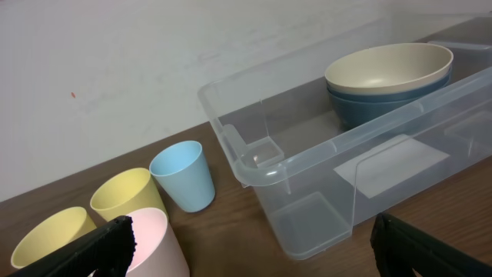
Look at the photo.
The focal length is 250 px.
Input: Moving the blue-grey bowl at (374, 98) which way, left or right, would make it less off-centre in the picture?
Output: left
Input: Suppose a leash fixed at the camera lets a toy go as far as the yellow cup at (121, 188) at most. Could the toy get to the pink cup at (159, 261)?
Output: yes
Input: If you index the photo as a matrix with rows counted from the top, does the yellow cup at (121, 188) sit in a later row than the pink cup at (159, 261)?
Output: no
